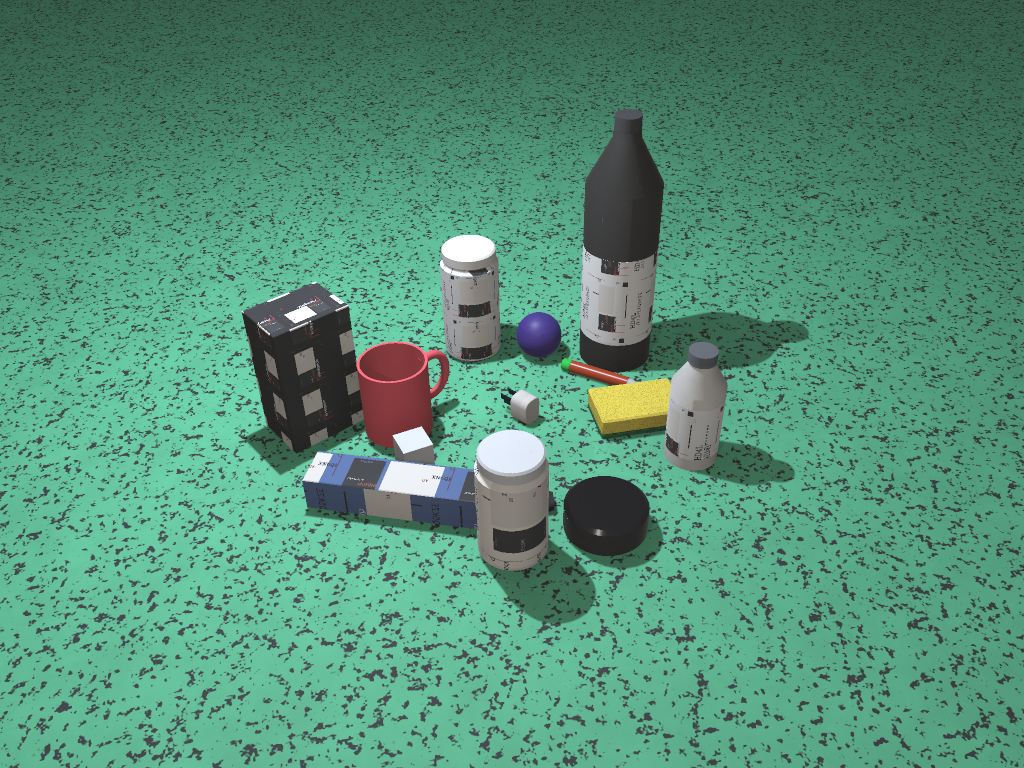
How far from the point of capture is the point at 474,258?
3.592 ft

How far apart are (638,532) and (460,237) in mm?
433

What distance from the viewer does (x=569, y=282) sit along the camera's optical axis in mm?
1333

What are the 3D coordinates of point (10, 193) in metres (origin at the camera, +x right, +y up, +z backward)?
(-0.847, 0.322, -1.590)

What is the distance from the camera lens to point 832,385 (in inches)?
44.62

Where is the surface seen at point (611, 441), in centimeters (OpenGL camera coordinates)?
(11.2, -6.5, -105.7)

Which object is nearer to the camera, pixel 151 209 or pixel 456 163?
pixel 151 209

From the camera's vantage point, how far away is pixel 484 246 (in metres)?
1.118

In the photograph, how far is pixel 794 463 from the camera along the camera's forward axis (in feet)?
3.358

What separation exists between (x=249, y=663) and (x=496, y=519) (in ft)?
0.821

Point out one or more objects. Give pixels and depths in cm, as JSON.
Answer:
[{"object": "box", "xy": [391, 489], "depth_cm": 94.3}, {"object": "mug", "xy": [399, 397], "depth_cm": 101.1}]

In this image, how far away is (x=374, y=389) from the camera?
1008 millimetres

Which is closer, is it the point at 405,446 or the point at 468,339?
the point at 405,446

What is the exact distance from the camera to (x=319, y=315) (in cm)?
98.3

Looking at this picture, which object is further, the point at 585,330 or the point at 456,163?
the point at 456,163

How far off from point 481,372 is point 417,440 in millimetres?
182

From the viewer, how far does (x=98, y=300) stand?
1.312 metres

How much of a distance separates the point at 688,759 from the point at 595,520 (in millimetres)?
240
